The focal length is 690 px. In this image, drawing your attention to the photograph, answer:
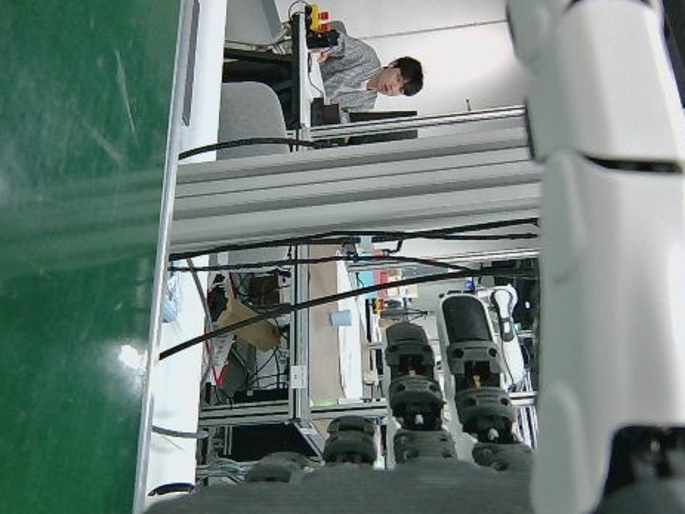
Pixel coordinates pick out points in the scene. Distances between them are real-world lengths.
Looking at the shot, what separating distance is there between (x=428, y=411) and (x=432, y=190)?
11.60 inches

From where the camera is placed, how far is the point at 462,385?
216 mm

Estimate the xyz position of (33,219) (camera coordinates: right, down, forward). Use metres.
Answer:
(-0.099, -0.012, 0.222)

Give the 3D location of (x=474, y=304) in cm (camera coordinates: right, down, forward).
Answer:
(4.8, 1.7, 24.9)

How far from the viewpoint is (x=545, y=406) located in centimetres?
7.5

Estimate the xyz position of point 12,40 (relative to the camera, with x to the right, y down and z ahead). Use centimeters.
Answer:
(-10.4, -6.8, 22.0)

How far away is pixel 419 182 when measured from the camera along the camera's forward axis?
48.5 centimetres

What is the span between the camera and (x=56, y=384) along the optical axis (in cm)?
22.6

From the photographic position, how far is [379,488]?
98 millimetres

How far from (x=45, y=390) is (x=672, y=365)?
200 millimetres

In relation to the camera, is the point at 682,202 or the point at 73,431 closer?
the point at 682,202

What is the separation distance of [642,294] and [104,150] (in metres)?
0.249

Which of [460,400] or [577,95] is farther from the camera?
[460,400]

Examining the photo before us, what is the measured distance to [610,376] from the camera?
69mm

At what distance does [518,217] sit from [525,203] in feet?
0.042

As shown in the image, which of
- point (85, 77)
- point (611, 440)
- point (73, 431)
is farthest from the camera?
point (85, 77)

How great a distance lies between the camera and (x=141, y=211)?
31.3 cm

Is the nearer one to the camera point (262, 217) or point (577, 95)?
point (577, 95)

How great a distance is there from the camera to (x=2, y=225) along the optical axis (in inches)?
8.03

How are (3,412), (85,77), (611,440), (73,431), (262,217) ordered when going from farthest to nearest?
(262,217) → (85,77) → (73,431) → (3,412) → (611,440)

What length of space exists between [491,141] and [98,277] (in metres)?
0.319

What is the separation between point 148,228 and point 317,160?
0.678ft

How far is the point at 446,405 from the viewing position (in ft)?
0.729
